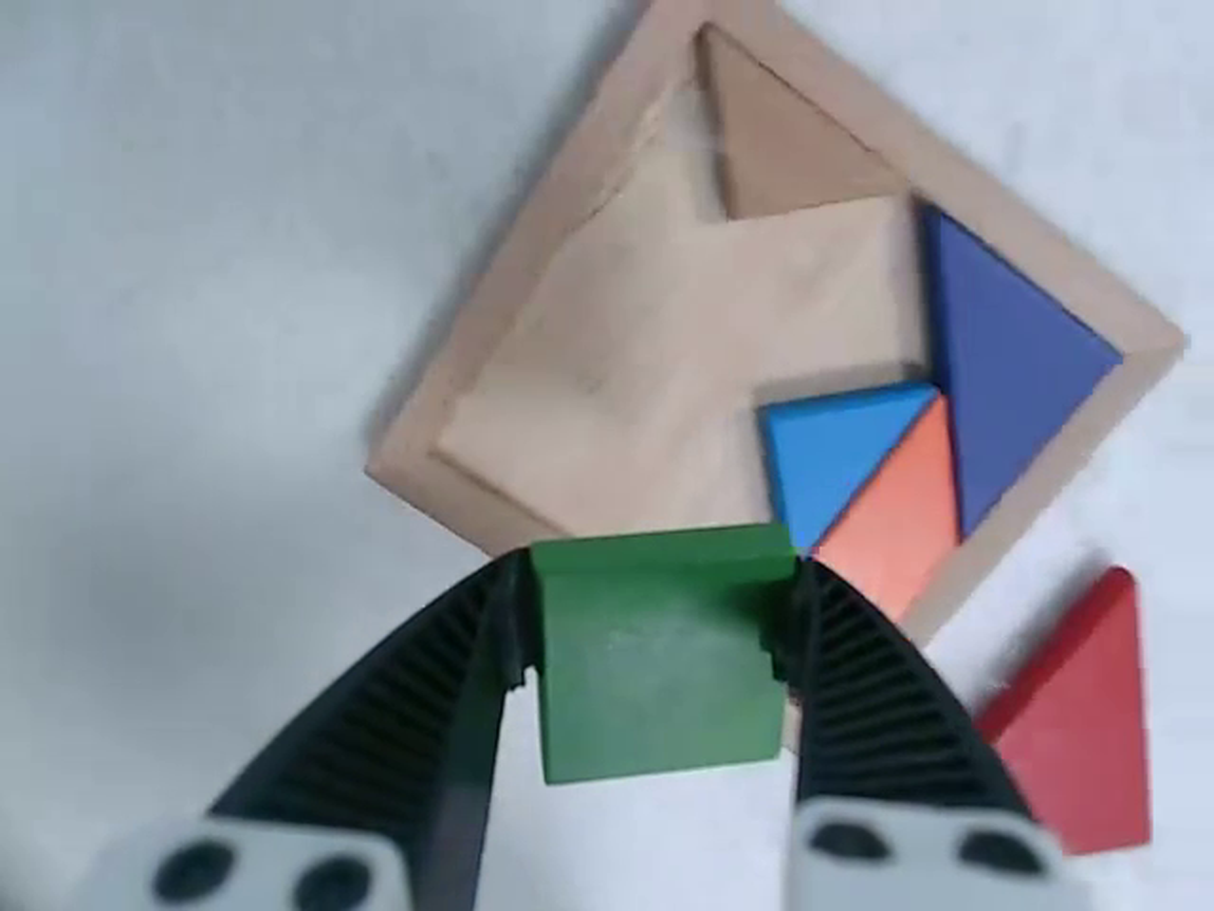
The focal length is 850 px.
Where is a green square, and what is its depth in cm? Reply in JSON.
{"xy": [661, 667], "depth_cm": 12.8}
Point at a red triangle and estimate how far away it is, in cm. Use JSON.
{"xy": [1082, 722], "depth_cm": 19.1}
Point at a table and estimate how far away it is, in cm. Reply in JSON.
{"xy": [192, 285], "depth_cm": 17.5}
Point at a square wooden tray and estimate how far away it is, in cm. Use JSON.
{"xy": [626, 342], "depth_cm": 17.5}
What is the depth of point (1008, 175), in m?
0.168
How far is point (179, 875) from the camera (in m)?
0.071
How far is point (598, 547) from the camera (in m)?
0.125
